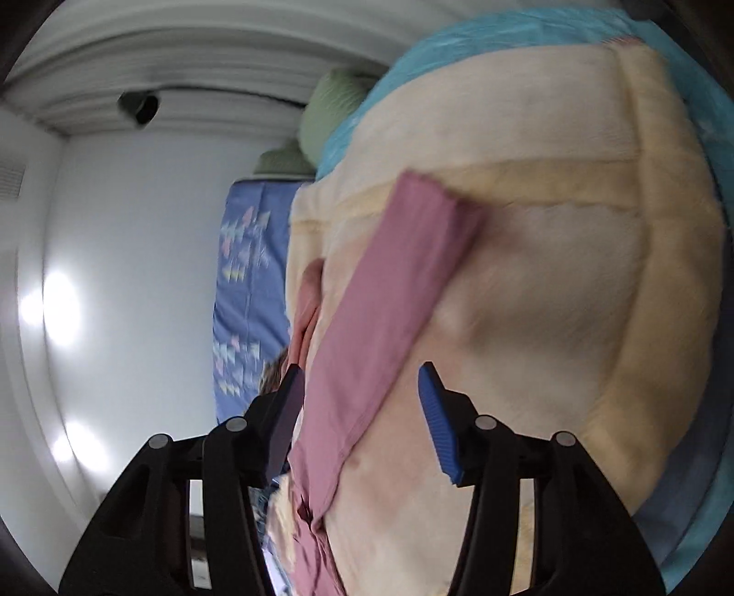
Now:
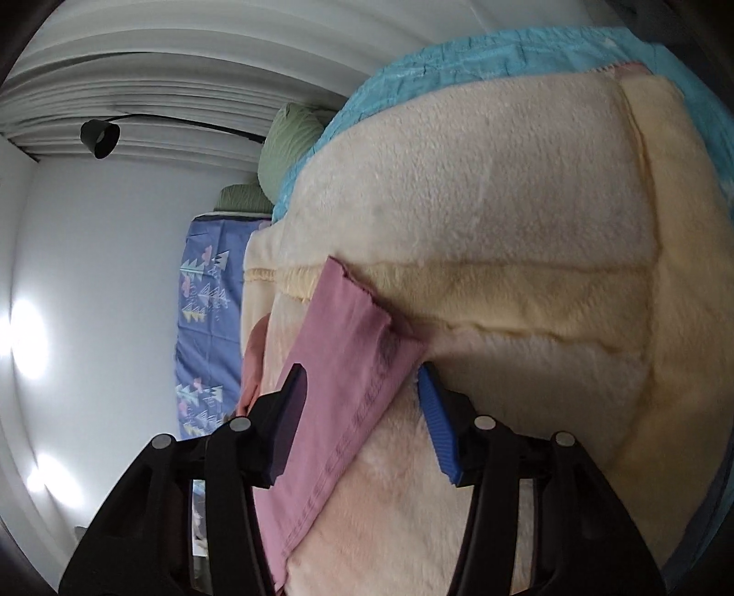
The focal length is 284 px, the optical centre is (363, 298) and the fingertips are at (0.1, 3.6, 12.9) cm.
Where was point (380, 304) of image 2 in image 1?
[448, 196]
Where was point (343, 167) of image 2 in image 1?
[406, 108]
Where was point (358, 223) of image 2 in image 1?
[426, 144]
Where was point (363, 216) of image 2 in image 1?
[430, 138]
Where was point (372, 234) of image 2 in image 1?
[439, 149]
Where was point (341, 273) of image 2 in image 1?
[413, 181]
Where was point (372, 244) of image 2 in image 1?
[440, 156]
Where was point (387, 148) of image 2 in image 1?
[444, 95]
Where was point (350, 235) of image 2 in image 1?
[420, 153]
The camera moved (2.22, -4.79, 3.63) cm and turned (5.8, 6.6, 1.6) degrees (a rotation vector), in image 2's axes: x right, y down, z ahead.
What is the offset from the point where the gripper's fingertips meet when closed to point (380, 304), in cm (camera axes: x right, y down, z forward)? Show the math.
In image 1: (448, 196)
Lens distortion: too large to triangulate
Depth: about 13.6 cm
Right of the camera = (x - centre x) * depth / focal length = (380 - 363) * 13.6 / 284 = 0.8 cm
Down from the camera = (y - centre y) * depth / focal length = (304 - 298) * 13.6 / 284 = 0.3 cm
From the fingertips = (right, down, depth) - fingertips = (0.8, 0.3, 13.6) - (0.1, 3.6, 12.9) = (0.7, -3.3, 0.7) cm
Would closing now pinch that exact spot? no
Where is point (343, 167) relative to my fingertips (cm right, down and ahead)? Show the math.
In image 1: (406, 108)
Lens distortion: too large to triangulate
Depth: about 19.1 cm
Right of the camera: about -1.4 cm
Down from the camera: about -9.6 cm
From the fingertips = (right, down, depth) - fingertips = (-1.4, -9.6, 19.1) - (0.1, 3.6, 12.9) = (-1.5, -13.2, 6.2) cm
Would closing now pinch that exact spot? no
